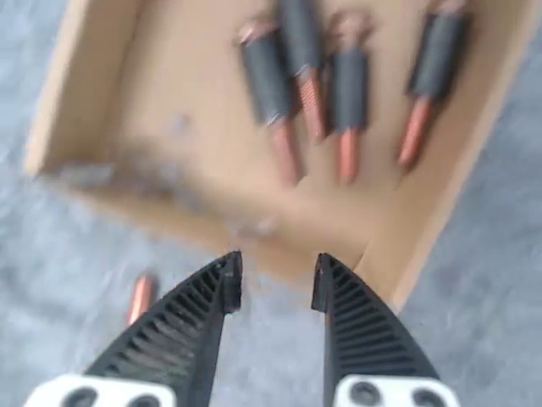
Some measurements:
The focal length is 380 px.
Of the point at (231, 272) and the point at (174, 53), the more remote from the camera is the point at (174, 53).
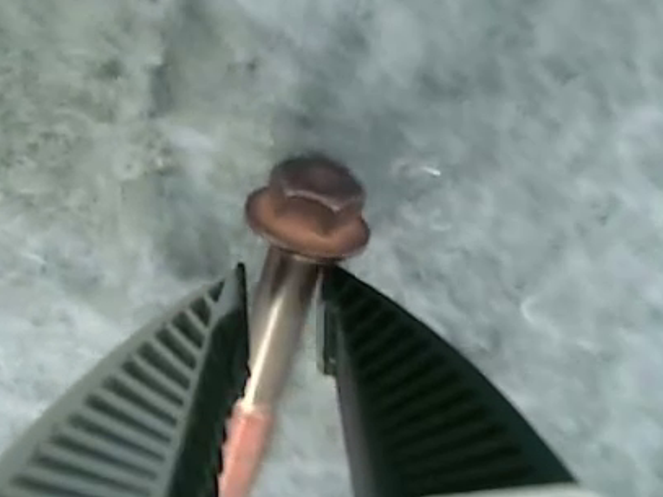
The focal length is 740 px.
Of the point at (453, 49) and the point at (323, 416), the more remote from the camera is the point at (323, 416).
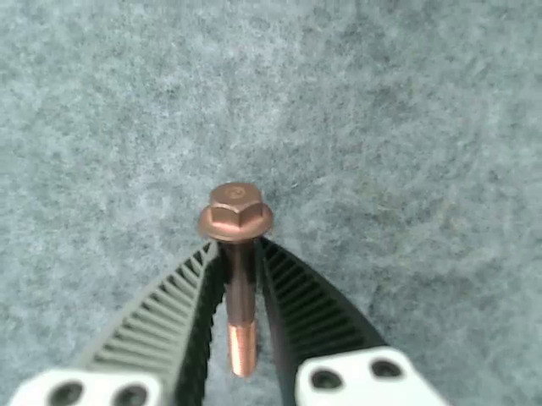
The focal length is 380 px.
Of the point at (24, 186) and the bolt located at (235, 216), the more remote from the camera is the point at (24, 186).
